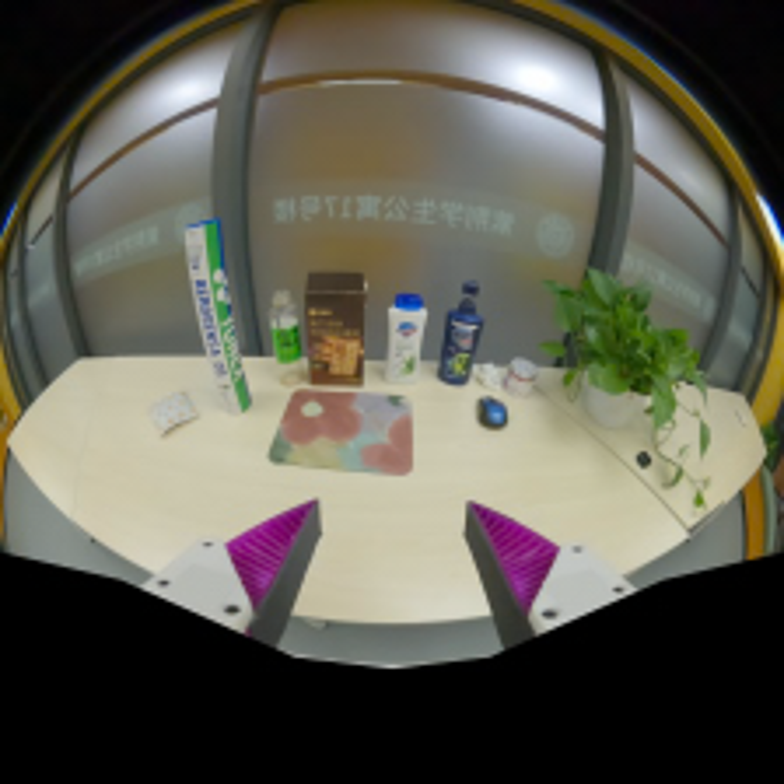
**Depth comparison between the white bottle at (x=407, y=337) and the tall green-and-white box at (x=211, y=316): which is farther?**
Probably the white bottle.

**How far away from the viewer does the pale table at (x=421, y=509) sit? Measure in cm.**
The depth is 45.0 cm.

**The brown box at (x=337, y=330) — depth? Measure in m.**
Maybe 0.590 m.

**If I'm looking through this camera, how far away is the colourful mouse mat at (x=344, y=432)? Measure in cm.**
Close to 56.6 cm.

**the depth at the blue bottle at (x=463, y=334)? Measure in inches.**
Maybe 24.4 in.

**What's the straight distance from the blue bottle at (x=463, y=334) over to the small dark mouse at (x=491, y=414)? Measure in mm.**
Roughly 176 mm in a straight line.

